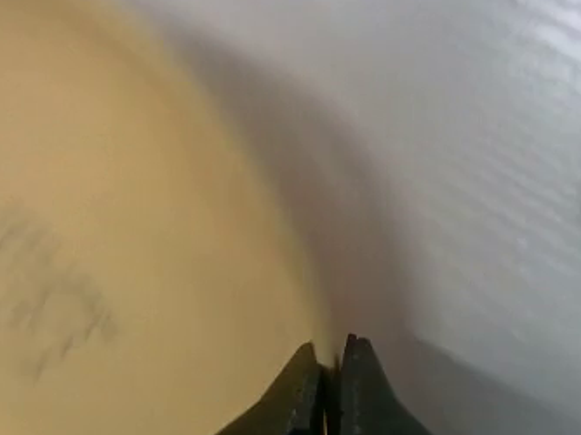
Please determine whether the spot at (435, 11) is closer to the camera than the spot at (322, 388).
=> nope
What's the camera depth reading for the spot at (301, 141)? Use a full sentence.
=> The distance from the camera to the spot at (301, 141) is 161 mm.
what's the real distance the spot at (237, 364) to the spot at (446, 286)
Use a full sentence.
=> The real-world distance between the spot at (237, 364) and the spot at (446, 286) is approximately 53 mm.
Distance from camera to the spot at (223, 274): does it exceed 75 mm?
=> yep
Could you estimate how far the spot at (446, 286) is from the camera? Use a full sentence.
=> From where the picture was taken, the spot at (446, 286) is about 144 mm away.
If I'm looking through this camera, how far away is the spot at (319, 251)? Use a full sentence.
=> In camera coordinates, the spot at (319, 251) has a depth of 156 mm.
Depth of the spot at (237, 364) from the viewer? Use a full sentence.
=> The distance from the camera to the spot at (237, 364) comes out to 162 mm.
